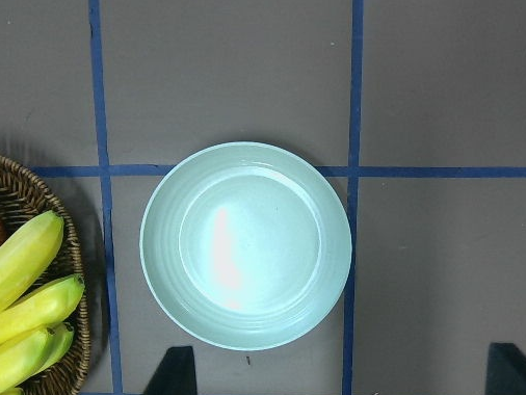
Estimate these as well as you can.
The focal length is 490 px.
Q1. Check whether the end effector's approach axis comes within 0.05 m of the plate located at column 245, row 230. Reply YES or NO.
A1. NO

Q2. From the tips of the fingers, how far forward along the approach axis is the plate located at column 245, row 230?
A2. 31 cm

